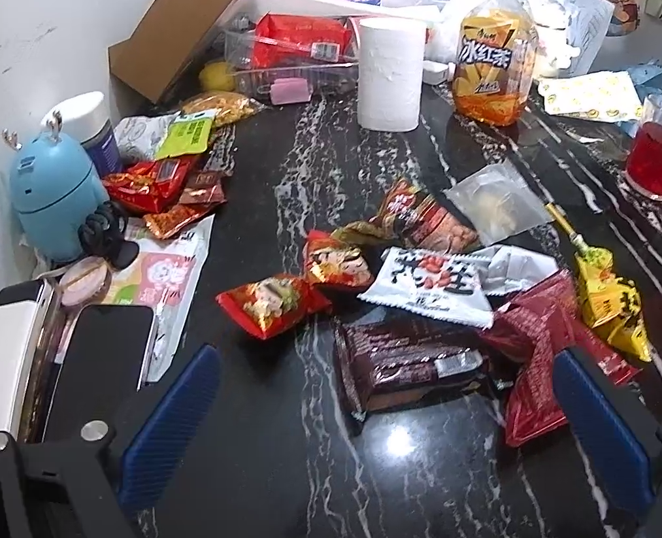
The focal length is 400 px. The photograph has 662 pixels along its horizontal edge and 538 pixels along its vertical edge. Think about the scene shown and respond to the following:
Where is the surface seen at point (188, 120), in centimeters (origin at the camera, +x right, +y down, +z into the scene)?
(-16.8, -16.5, 41.9)

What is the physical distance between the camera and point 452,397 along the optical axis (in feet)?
0.74

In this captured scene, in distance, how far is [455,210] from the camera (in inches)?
13.69

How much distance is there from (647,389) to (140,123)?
55.2cm

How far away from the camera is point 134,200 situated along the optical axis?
1.068 feet

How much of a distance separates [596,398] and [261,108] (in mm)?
510

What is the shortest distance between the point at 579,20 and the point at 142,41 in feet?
2.53

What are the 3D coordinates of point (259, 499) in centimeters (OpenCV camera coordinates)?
(-4.1, 12.3, 18.6)

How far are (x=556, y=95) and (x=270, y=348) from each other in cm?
54.6

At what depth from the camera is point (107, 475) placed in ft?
0.20

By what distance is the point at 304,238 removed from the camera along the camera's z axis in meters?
0.33

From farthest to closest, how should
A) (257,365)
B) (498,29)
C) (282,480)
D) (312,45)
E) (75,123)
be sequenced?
1. (312,45)
2. (498,29)
3. (75,123)
4. (257,365)
5. (282,480)

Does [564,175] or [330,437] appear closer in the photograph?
[330,437]

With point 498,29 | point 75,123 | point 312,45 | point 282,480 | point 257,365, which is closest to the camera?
point 282,480

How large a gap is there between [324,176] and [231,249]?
0.13 metres

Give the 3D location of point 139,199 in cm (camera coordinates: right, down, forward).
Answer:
(-17.1, -5.7, 32.3)

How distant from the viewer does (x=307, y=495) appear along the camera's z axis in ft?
0.62

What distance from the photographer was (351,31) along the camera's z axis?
1.675 feet

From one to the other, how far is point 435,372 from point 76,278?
274 millimetres

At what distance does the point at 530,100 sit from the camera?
54.2cm

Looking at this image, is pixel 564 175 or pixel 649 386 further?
pixel 564 175

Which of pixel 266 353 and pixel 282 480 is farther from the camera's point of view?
pixel 266 353

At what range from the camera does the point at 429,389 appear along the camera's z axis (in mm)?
216
